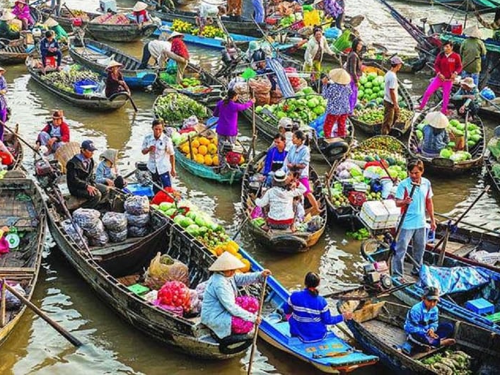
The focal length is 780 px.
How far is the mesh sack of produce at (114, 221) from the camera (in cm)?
1134.8
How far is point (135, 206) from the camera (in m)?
11.51
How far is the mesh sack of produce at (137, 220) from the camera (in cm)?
1150.0
